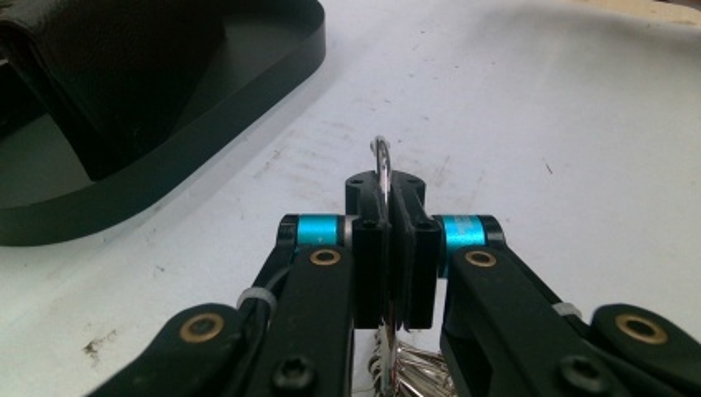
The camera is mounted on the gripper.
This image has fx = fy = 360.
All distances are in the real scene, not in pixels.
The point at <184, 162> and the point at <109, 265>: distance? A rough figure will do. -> approx. 7 cm
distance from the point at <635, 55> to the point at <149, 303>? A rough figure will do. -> approx. 41 cm
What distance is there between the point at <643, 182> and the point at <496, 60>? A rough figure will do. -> approx. 15 cm
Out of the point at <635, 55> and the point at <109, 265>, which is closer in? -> the point at <109, 265>
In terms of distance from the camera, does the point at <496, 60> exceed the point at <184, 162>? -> yes
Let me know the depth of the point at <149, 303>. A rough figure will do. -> approx. 16 cm
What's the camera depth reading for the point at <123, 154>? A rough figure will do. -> approx. 20 cm
